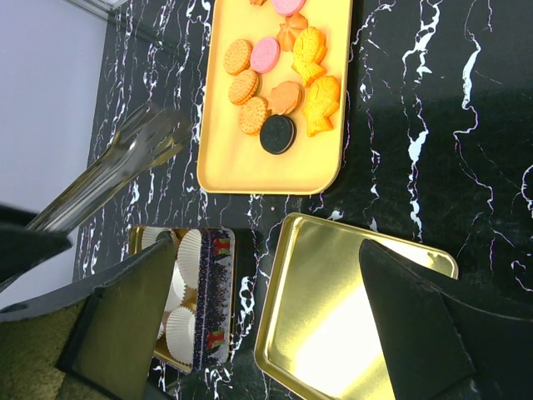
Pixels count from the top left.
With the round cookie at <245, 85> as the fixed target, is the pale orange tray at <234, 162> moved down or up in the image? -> up
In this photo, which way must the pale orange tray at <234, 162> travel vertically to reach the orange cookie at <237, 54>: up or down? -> up
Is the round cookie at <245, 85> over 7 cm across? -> no
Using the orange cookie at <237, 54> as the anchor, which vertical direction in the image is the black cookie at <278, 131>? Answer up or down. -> down
